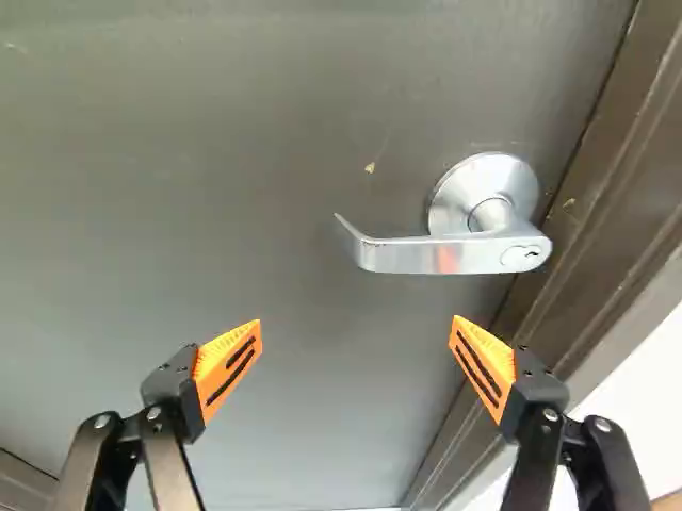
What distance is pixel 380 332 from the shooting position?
11.74 inches

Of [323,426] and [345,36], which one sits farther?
[323,426]

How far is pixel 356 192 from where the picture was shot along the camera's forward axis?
0.20 metres

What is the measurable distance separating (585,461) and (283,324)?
0.821ft

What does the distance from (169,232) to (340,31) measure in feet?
0.64

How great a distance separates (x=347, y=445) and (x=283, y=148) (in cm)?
51.5

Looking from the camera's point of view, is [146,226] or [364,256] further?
[146,226]

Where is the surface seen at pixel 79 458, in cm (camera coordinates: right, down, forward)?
(-9.6, 6.8, 8.6)

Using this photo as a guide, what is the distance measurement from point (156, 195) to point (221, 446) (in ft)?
1.55

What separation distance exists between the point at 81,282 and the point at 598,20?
453 mm

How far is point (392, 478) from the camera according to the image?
0.60 metres

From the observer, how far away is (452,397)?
0.39m

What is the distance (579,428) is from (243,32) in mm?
260

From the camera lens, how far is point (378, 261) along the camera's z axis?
0.16 m

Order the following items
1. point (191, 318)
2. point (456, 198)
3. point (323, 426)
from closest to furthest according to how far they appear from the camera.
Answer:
point (456, 198), point (191, 318), point (323, 426)

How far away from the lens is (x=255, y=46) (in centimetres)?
14.8

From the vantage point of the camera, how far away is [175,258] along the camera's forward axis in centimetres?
22.9

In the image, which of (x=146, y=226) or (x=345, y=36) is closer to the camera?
(x=345, y=36)

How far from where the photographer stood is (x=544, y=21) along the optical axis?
145mm

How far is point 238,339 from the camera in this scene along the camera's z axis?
0.505ft

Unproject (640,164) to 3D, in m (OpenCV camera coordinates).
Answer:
(0.179, -0.063, 0.151)

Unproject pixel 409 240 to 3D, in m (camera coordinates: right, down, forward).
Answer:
(0.036, -0.016, 0.155)

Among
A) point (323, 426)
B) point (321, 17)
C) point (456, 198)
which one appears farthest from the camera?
point (323, 426)
